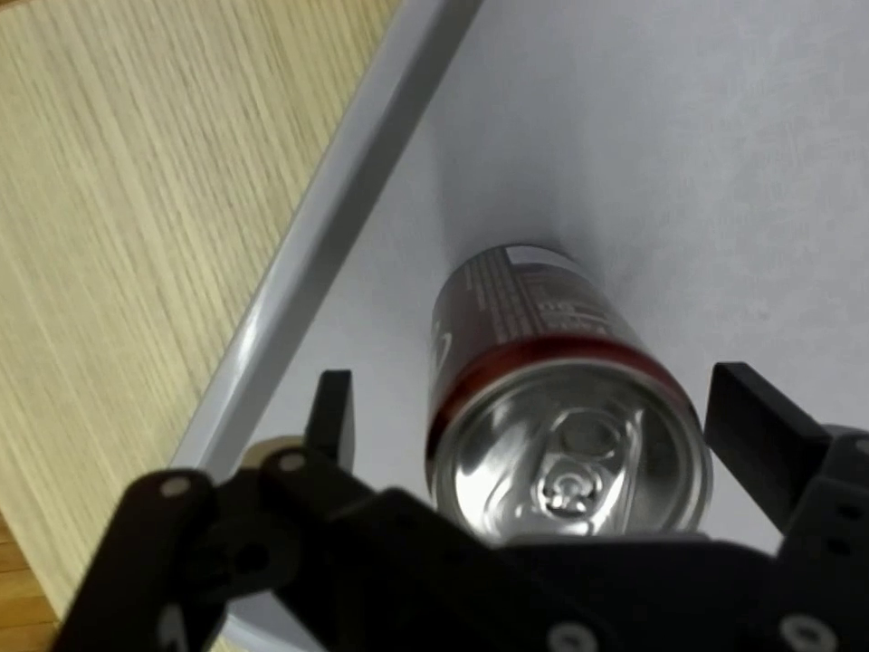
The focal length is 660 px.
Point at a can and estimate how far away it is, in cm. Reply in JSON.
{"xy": [568, 455], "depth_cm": 12.7}
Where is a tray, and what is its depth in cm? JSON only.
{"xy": [729, 148], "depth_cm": 20.7}
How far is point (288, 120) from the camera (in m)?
0.214
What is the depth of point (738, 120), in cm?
20.4
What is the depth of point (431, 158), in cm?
21.3
